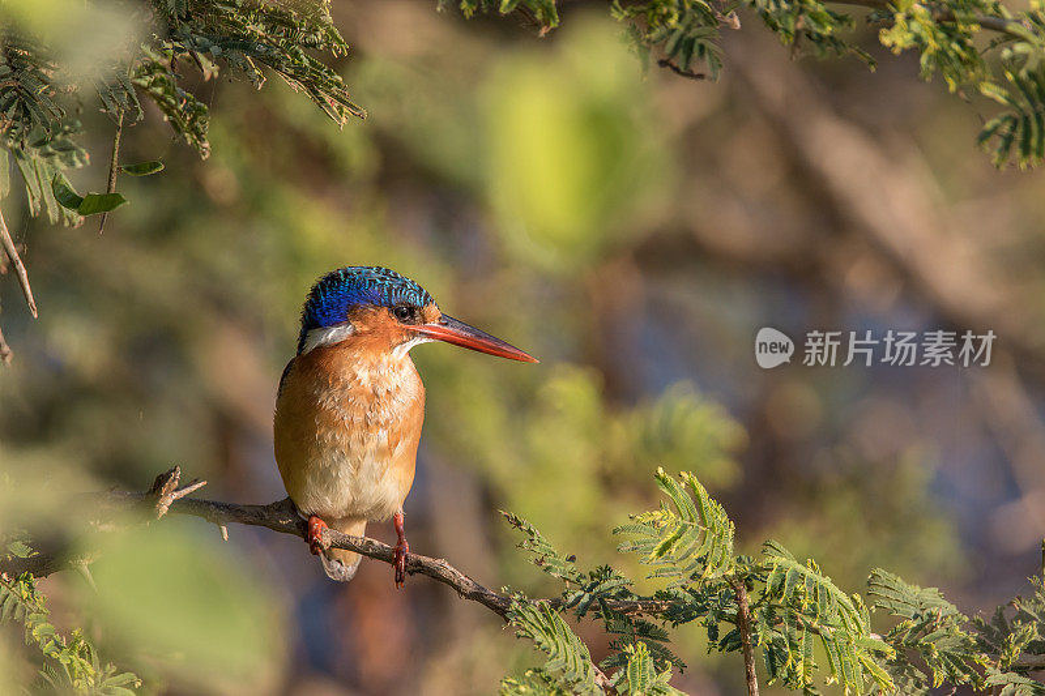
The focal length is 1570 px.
**Estimate the camera's range to the green fern-like leaf at pixel <682, 533>. Measure in cm. Use a full sentence.**
The green fern-like leaf at pixel <682, 533> is at a depth of 38.3 centimeters.

**between pixel <122, 95> and pixel <307, 383> which is further from camera
Use a full sentence.**
Of pixel <122, 95> and pixel <307, 383>, the one with the larger depth is pixel <307, 383>.

**What is the direct line distance between pixel <54, 28> and the twig at pixel <112, 166>? Measure in cm. Use a full sentence.**
Going straight from pixel <54, 28> to the twig at pixel <112, 166> covers 3.8 centimeters.

**Say the depth of the twig at pixel <112, 166>. Measure in cm. Use a full sentence.**
In this image, the depth of the twig at pixel <112, 166> is roughly 40.3 centimeters.

**Work out how far pixel <683, 34> is from the camera's viewpoint. Measure in cm. Use a full sentence.**
The estimated depth of pixel <683, 34> from the camera is 44.6 centimeters.

**I want to know how far the green fern-like leaf at pixel <682, 533> is from pixel <307, 383>. Measure in cm. Use a full sentence.**
Taking depth into account, the green fern-like leaf at pixel <682, 533> and pixel <307, 383> are 15.5 centimeters apart.

